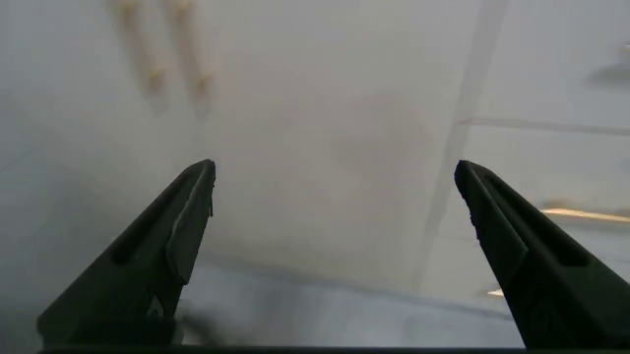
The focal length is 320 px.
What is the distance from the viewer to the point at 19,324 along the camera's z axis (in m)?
0.700

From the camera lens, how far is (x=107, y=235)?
0.880 meters

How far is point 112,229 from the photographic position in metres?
0.877

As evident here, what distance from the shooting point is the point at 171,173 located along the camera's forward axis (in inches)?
24.82
